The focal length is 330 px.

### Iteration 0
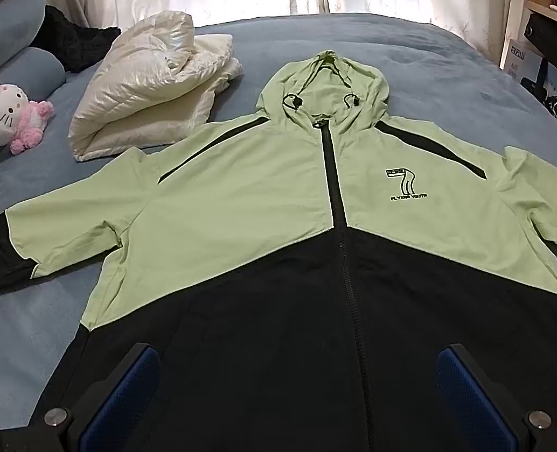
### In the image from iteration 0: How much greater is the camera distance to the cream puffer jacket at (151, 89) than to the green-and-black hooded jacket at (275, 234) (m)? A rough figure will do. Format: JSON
{"value_m": 0.10}


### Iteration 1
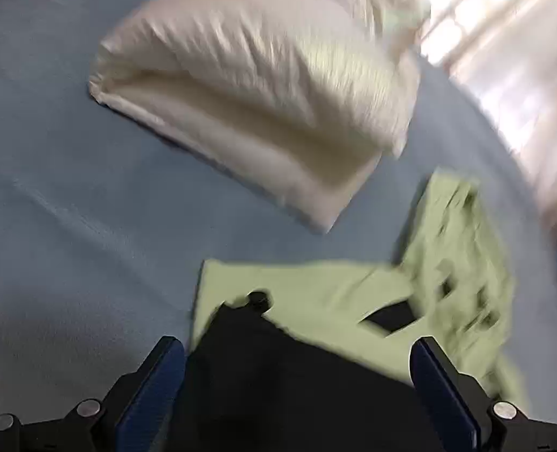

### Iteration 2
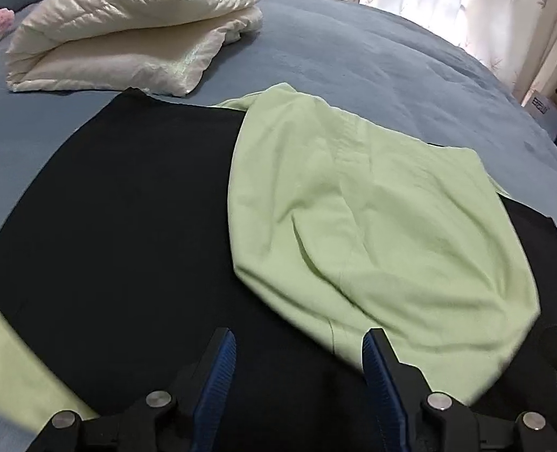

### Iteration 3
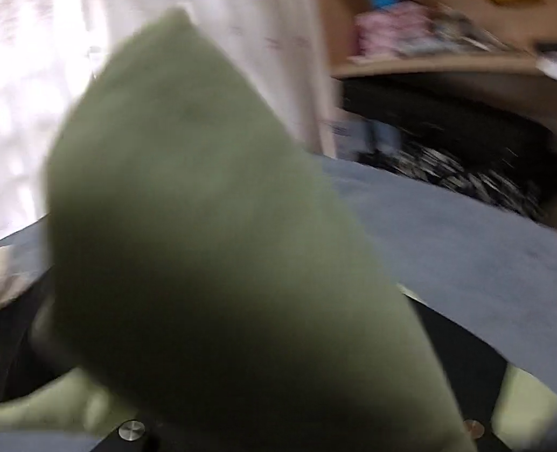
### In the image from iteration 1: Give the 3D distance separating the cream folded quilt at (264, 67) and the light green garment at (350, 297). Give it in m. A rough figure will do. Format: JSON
{"value_m": 0.17}

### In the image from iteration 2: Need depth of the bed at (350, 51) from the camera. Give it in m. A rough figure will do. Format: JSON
{"value_m": 0.51}


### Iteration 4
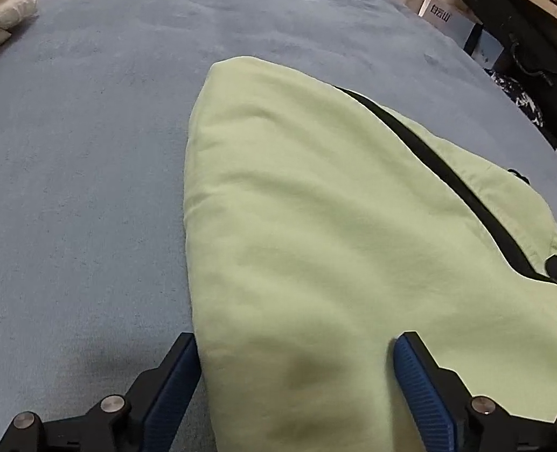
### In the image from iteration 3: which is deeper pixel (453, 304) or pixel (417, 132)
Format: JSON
{"value": "pixel (417, 132)"}

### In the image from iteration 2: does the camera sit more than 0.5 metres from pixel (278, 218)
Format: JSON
{"value": false}

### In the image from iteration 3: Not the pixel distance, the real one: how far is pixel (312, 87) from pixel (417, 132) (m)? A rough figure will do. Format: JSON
{"value_m": 0.52}

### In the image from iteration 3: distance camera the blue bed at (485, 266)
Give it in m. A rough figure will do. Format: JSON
{"value_m": 0.32}

